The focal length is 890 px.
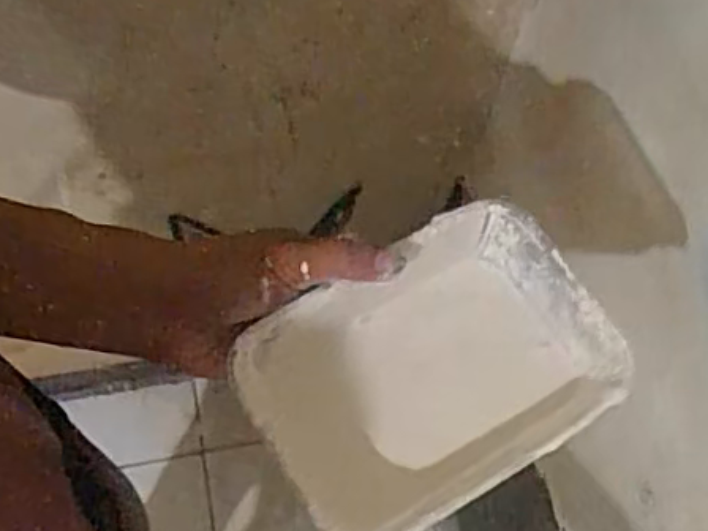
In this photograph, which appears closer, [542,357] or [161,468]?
[542,357]

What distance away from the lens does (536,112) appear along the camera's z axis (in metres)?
0.847

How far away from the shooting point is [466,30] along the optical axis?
792 millimetres

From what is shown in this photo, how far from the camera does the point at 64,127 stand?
0.765 m

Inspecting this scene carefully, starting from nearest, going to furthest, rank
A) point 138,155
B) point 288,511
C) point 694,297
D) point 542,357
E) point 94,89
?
point 542,357
point 694,297
point 94,89
point 138,155
point 288,511

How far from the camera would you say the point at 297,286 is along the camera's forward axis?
0.418m

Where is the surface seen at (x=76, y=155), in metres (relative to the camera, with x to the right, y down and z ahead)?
(-0.250, -0.099, 0.792)

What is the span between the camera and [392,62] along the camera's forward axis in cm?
85.7

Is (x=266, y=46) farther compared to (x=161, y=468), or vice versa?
(x=161, y=468)

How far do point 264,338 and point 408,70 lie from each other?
50.5cm

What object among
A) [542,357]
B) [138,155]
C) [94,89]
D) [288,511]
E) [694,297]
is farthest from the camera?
[288,511]

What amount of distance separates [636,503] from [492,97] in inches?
15.43

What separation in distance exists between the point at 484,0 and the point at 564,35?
0.075 meters

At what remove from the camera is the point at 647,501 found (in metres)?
0.676

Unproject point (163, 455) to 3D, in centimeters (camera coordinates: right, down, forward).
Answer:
(-30.2, 30.2, 139.4)

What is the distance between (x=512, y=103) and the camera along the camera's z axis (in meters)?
0.853

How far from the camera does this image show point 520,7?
74.7 centimetres

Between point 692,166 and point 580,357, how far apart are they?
219 mm

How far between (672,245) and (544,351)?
20.4 centimetres

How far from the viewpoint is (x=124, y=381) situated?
136.7 centimetres

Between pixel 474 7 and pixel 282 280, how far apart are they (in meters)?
0.435

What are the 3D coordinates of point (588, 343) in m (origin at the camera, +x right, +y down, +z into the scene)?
(0.118, 0.039, 0.450)

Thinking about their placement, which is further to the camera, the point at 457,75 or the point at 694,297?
the point at 457,75
